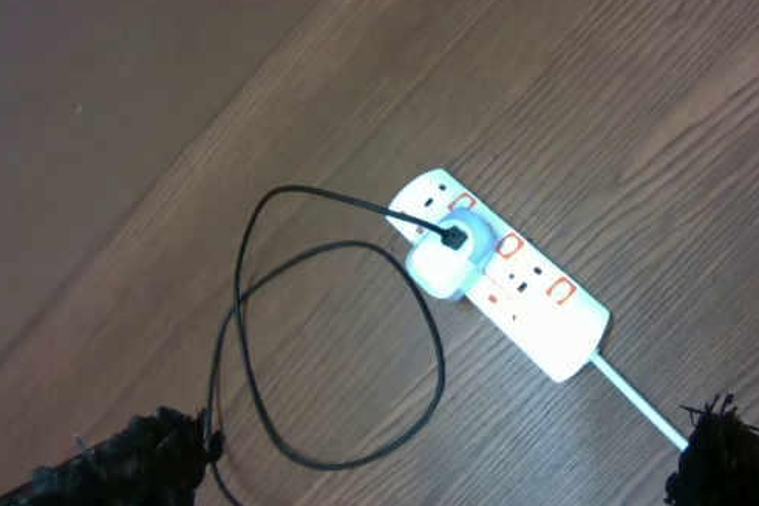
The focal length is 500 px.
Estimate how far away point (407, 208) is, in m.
0.43
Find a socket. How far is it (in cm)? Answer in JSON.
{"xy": [530, 297], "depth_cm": 38.1}
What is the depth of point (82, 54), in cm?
43.4
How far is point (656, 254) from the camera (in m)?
0.39
